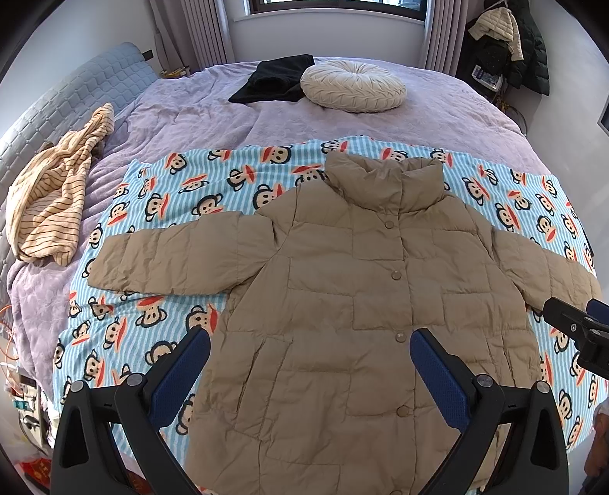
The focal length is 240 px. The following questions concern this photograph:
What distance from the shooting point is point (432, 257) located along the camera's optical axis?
372mm

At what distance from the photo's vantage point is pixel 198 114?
79.4cm

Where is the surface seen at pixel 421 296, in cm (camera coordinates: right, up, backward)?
(18.1, -7.5, -33.4)

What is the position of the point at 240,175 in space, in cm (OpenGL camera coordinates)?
(-14.8, 16.8, -52.4)

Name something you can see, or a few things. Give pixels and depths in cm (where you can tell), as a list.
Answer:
- bed (198, 108): 81.4 cm
- tan jacket (345, 305): 33.9 cm
- monkey-print blanket (159, 336): 34.8 cm
- black cloth (275, 81): 75.5 cm
- crumpled striped garment (55, 205)
- round cushion (353, 86): 59.5 cm

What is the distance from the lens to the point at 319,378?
27.5 cm

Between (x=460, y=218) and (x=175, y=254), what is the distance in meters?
0.556

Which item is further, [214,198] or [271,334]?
[214,198]

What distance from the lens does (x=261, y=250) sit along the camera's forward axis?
39.7cm

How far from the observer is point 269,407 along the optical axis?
0.261 m

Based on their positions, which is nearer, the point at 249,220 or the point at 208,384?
the point at 208,384

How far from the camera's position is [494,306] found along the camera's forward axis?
0.295 meters

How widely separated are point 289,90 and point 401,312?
82.6 centimetres

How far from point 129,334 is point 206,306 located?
0.607ft

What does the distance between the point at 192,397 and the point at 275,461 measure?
0.164m

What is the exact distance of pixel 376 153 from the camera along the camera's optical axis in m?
0.533

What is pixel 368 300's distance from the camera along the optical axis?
0.339 m

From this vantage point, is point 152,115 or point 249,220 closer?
point 249,220
